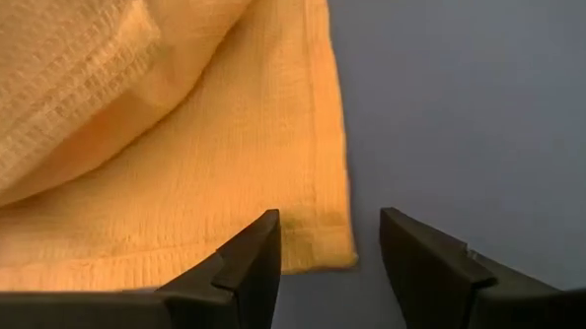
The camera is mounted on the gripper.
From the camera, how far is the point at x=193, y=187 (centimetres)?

Approximately 12.8 cm.

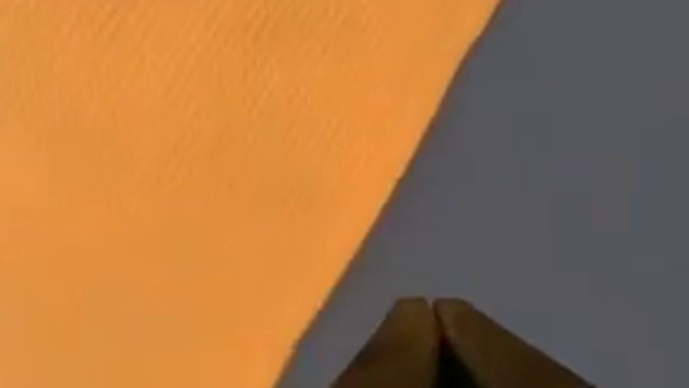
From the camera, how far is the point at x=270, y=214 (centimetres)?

Approximately 24.8 cm.

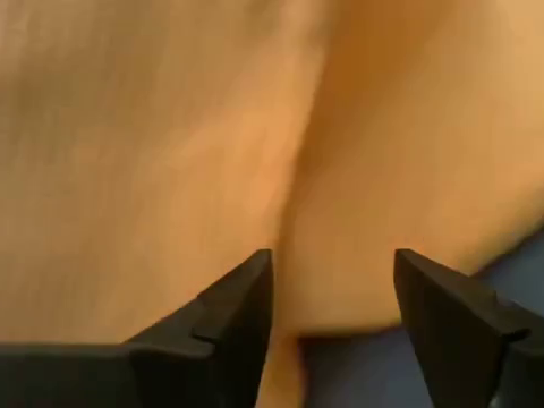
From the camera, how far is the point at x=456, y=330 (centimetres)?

Approximately 7.0 cm.

